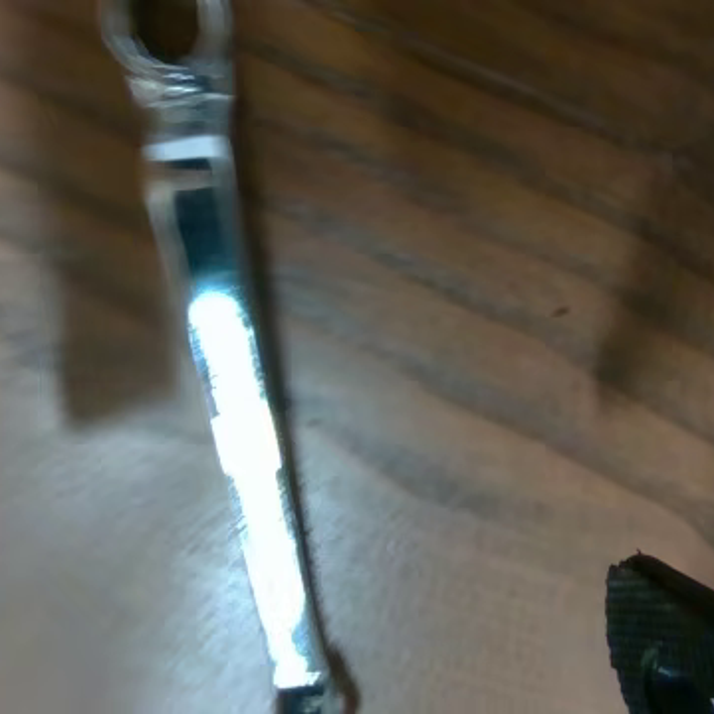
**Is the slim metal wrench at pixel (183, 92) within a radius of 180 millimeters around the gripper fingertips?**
Yes

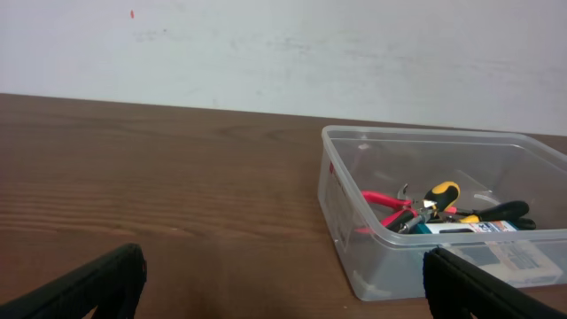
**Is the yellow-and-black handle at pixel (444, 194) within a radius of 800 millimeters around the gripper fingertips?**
Yes

